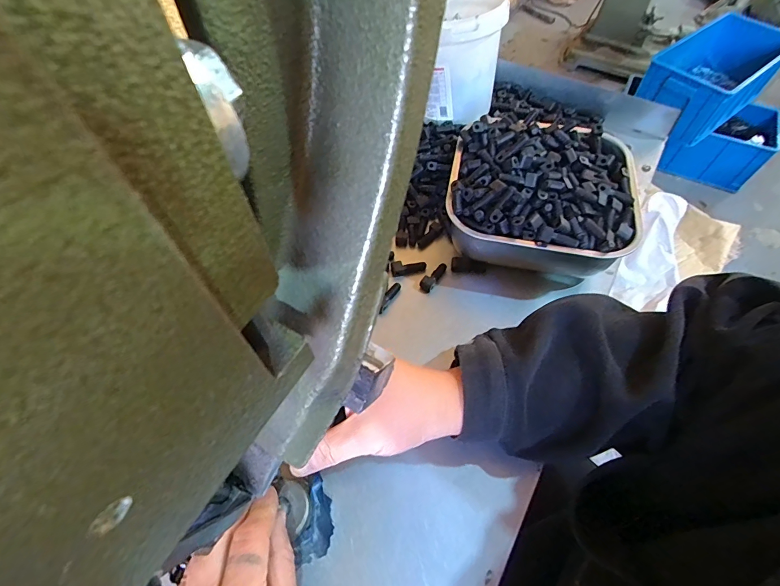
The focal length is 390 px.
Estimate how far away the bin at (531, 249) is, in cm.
41.0
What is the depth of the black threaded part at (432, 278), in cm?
40.3
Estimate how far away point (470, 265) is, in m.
0.406
